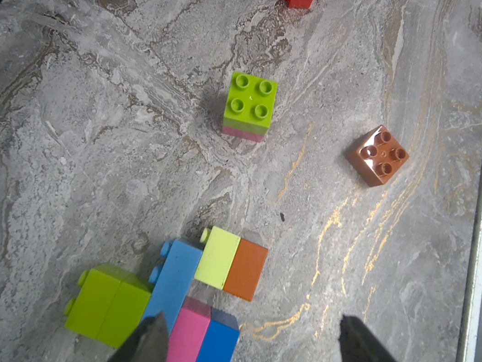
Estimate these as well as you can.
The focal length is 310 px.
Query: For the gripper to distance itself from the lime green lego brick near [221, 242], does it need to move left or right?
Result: Right.
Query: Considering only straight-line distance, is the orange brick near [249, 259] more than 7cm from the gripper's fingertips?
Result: Yes.
